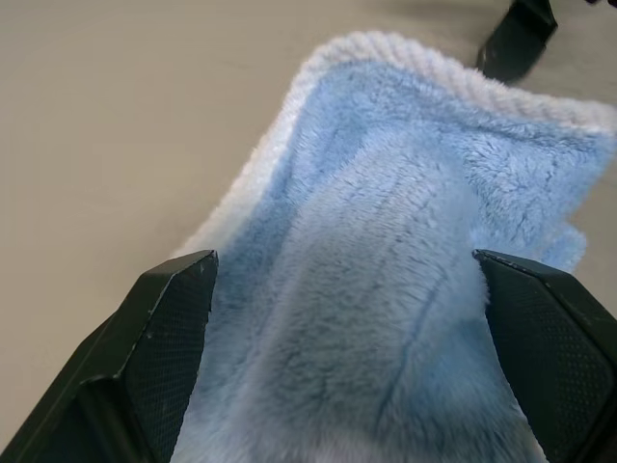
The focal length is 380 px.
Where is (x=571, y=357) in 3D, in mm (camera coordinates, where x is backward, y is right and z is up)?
(-65, 45, -22)

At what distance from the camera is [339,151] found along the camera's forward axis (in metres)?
0.11

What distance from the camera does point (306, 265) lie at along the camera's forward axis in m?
0.09

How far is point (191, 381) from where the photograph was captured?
78mm

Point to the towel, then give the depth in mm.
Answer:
(405, 271), 85 mm

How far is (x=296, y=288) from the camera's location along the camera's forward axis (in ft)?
0.30

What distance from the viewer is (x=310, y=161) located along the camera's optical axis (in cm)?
10.9

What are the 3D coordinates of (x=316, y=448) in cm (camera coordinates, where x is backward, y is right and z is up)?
(-7.5, 0.2, -4.3)

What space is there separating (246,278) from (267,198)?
0.076 ft

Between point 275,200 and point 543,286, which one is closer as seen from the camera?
point 543,286

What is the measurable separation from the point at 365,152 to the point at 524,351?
6.2cm

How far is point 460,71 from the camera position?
0.10 metres

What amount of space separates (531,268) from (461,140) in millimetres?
41

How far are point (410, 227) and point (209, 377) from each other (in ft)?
0.20

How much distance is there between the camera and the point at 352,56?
0.328ft

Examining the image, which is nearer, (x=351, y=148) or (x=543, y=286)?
(x=543, y=286)

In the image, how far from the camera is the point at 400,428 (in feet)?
0.25

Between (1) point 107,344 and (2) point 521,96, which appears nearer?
(1) point 107,344
